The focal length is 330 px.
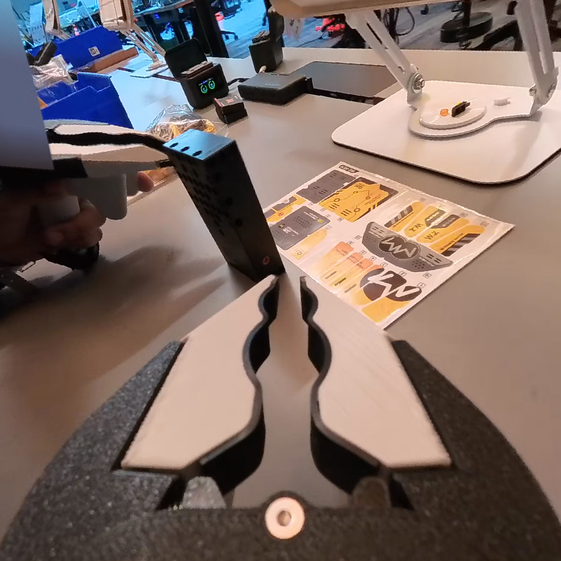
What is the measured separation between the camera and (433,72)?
1.543 ft

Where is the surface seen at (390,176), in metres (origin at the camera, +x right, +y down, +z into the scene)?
(0.107, -0.096, 0.320)

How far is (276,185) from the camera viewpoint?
369 millimetres

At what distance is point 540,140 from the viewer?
11.19 inches

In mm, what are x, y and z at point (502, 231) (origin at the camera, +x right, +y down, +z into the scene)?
(157, -32, 227)

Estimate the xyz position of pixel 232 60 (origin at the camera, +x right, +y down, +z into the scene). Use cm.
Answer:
(-11.8, -54.8, 90.3)

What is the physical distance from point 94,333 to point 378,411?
10.76 inches

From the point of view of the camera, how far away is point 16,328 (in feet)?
1.045

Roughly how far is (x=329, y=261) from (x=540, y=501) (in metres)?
0.213

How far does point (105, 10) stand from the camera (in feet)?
4.100

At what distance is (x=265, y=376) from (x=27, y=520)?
0.150 m

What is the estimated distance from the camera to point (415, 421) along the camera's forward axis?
2.69 inches

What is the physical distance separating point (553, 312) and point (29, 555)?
0.758ft

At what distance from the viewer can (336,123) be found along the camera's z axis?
1.446 feet

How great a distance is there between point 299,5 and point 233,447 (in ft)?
1.228

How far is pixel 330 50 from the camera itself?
27.34 inches

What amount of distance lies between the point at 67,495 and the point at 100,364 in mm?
218

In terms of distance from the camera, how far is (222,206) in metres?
0.213
